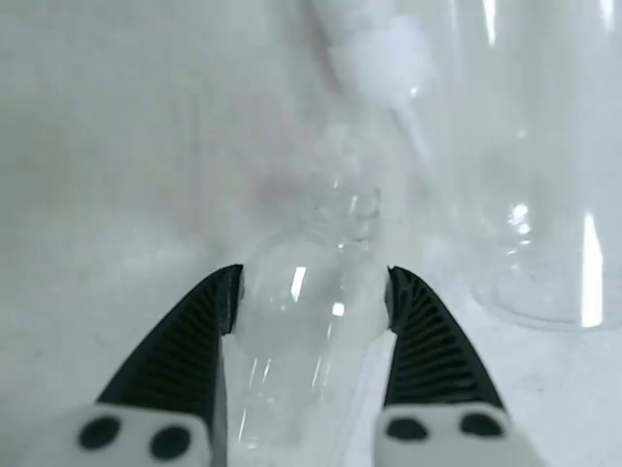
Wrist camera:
Q1. is point (17,89) further away than 5 cm from cam
Return JSON.
A1. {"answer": true}

Q2. Is point (203,30) more distant from the camera than 8 cm? Return JSON.
A2. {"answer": true}

Q3. How far does point (428,429) sit from point (298,138)? Give it in cm. Return JSON.
A3. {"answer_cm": 8.1}

